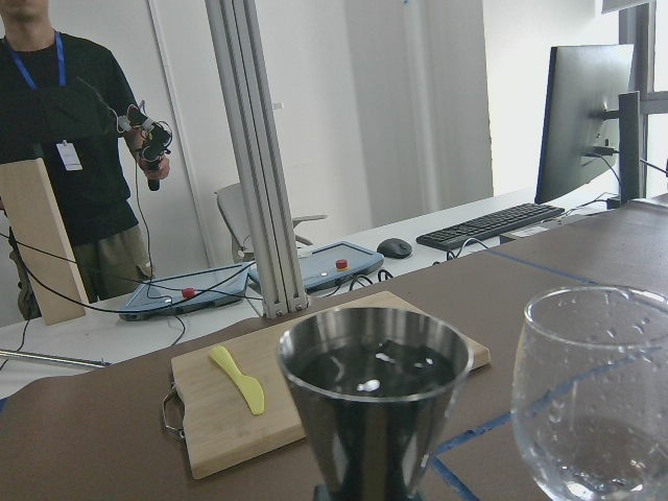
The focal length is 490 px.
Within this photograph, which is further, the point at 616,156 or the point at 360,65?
the point at 360,65

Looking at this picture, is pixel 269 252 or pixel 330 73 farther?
pixel 330 73

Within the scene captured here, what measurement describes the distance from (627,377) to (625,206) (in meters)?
1.01

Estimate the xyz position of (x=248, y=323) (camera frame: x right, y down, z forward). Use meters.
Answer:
(-0.130, 0.106, 0.740)

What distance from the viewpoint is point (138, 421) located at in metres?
0.54

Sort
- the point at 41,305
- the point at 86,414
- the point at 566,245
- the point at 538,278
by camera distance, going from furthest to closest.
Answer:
the point at 41,305 → the point at 566,245 → the point at 538,278 → the point at 86,414

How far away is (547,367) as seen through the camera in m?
0.20

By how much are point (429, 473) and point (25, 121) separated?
1.15 metres

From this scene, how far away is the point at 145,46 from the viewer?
7.691 feet

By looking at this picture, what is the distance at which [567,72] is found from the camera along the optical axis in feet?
3.21

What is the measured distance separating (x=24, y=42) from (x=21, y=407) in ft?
4.32

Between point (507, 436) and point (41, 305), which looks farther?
point (41, 305)

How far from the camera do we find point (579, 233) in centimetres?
92.1

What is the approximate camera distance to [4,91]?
145.5 centimetres

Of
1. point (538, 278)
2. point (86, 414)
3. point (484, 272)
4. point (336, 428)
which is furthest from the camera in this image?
point (484, 272)

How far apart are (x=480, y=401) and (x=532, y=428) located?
11.18 inches

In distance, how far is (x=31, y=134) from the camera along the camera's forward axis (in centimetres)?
110.6

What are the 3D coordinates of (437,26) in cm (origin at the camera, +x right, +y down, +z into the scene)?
(53.3, -116.9, 250.0)

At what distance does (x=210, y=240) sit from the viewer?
103.51 inches

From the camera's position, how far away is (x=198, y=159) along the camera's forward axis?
2531 mm

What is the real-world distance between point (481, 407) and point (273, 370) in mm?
236

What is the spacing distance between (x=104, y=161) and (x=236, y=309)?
82.4 cm

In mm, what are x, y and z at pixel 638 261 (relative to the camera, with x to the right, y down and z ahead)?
(473, 13, 754)
